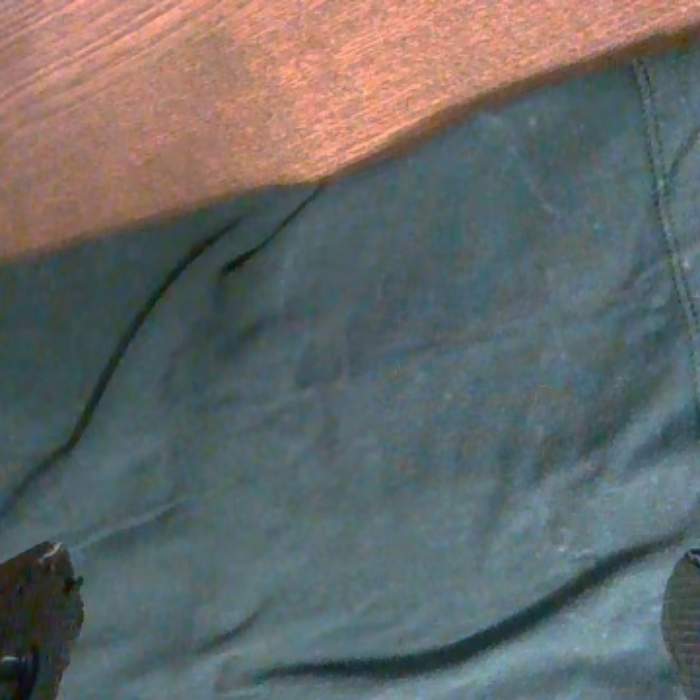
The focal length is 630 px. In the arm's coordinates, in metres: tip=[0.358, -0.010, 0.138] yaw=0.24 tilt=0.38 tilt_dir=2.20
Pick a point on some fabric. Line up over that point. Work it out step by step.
Fabric: pixel (380, 407)
Where the gripper would land: (432, 409)
Gap right in the picture ≈ -0.020 m
Gap up in the picture ≈ 0.001 m
Picture right, in the arm's axes = (cos(yaw), sin(yaw)) = (cos(0.24), sin(0.24)) = (0.971, 0.238)
Picture up, in the arm's axes = (-sin(yaw), cos(yaw)) = (-0.238, 0.971)
Move = gap right · picture right + gap up · picture up = -0.020 · (0.971, 0.238) + 0.001 · (-0.238, 0.971) = (-0.020, -0.004) m
Target = tip + move = (0.358, -0.010) + (-0.020, -0.004) = (0.338, -0.014) m
Distance to move = √((-0.020)² + (-0.004)²) = 0.02040 m
Already lined up (within 0.02 m)? 0.02040 ≥ 0.02, so no
